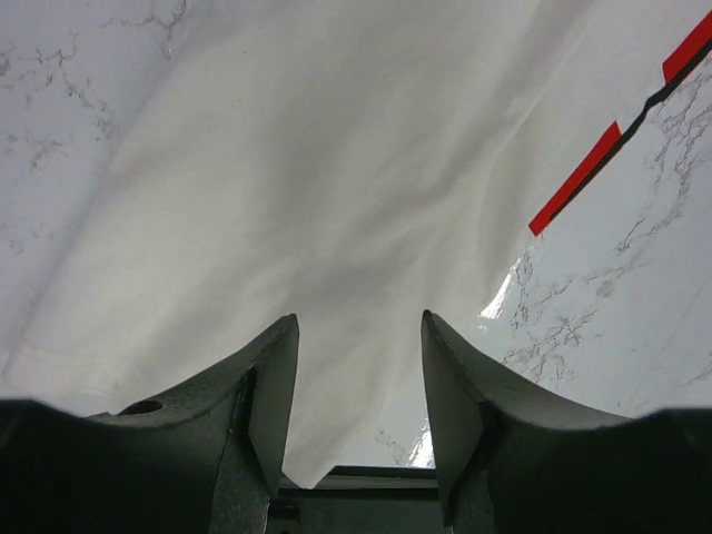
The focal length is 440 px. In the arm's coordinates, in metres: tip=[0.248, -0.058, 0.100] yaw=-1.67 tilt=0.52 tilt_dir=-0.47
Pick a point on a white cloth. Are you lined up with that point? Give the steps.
White cloth: pixel (342, 164)
Going straight down, the gripper lands at: (323, 238)
Gap right in the image ≈ 0.011 m
Gap up in the image ≈ 0.039 m
Image right, in the arm's axes = (cos(yaw), sin(yaw)) = (cos(-1.67), sin(-1.67)) = (-0.099, -0.995)
Image up, in the arm's axes = (-sin(yaw), cos(yaw)) = (0.995, -0.099)
Move = gap right · image right + gap up · image up = 0.011 · (-0.099, -0.995) + 0.039 · (0.995, -0.099) = (0.038, -0.015) m
New position = tip + move = (0.248, -0.058) + (0.038, -0.015) = (0.286, -0.073) m
Length of the move = √(0.038² + (-0.015)²) = 0.041 m
Lined up (within 0.02 m)? 0.041 ≥ 0.02, so no
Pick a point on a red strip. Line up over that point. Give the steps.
Red strip: pixel (612, 136)
Going straight down, the gripper lands at: (323, 238)
Gap right in the image ≈ 0.164 m
Gap up in the image ≈ 0.049 m
Image right, in the arm's axes = (cos(yaw), sin(yaw)) = (cos(-1.67), sin(-1.67)) = (-0.099, -0.995)
Image up, in the arm's axes = (-sin(yaw), cos(yaw)) = (0.995, -0.099)
Move = gap right · image right + gap up · image up = 0.164 · (-0.099, -0.995) + 0.049 · (0.995, -0.099) = (0.033, -0.168) m
New position = tip + move = (0.248, -0.058) + (0.033, -0.168) = (0.281, -0.226) m
Length of the move = √(0.033² + (-0.168)²) = 0.171 m
Lined up before the move (within 0.02 m)? 0.171 ≥ 0.02, so no
